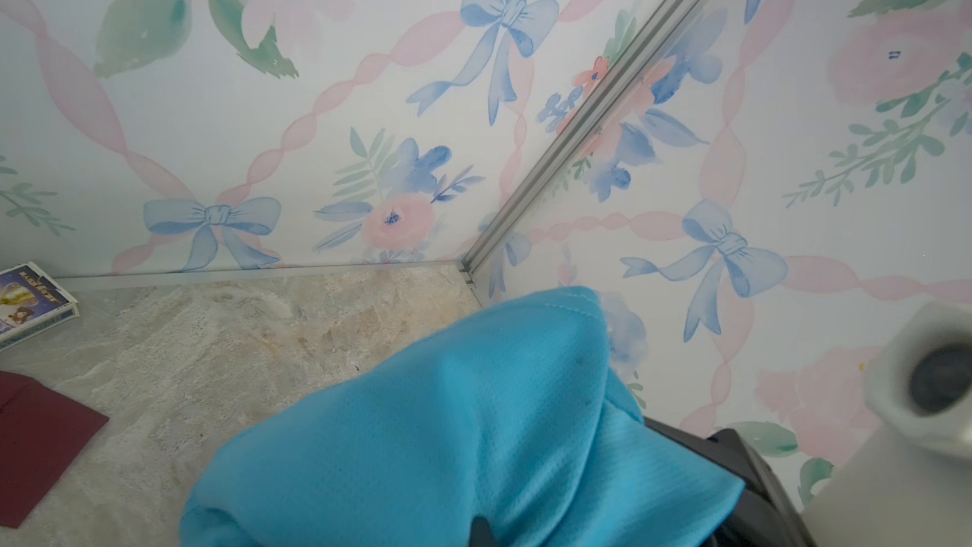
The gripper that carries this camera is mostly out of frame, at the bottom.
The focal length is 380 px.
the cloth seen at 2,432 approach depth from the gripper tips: 18.1 centimeters
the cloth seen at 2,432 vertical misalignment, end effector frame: Down 12.7 centimeters
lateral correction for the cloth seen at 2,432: Left
